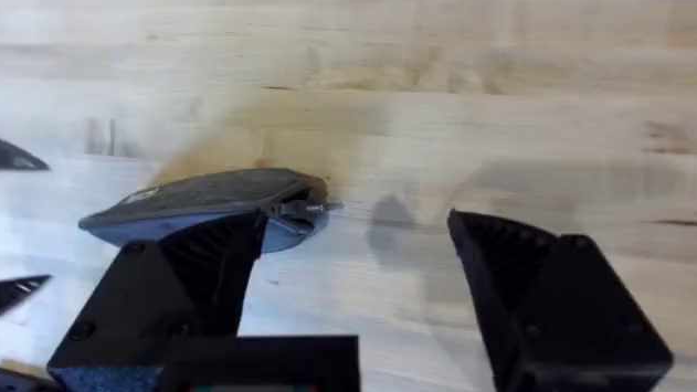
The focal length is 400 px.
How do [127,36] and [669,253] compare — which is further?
[127,36]

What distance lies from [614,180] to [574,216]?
4.5 cm

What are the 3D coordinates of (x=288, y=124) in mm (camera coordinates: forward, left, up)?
(436, 64, 78)

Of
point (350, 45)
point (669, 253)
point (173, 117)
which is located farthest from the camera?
point (173, 117)

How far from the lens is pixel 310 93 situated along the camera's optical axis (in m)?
0.43

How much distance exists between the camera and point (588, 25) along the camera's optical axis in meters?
0.36

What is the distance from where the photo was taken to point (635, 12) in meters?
0.35

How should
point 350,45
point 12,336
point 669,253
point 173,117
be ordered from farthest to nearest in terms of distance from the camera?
point 12,336 > point 173,117 > point 350,45 > point 669,253

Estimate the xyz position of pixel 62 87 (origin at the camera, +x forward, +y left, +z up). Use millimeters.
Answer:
(524, 370, 140)

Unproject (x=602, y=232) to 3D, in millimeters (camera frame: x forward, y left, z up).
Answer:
(351, -222, -32)

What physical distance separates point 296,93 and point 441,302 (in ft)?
0.86

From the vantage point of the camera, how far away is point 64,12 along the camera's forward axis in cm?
52.6

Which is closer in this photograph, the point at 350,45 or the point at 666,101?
the point at 666,101

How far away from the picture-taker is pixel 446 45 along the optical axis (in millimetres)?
391

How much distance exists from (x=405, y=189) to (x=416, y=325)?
13.3 cm

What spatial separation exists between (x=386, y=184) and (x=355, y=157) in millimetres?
43

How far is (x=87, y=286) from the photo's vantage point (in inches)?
19.89

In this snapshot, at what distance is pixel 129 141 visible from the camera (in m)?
0.49

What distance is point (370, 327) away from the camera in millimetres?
407

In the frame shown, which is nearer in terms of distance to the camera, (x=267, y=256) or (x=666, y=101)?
(x=666, y=101)

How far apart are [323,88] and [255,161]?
10.9cm

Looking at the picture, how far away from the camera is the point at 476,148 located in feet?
1.25

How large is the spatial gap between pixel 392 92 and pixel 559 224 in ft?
0.66
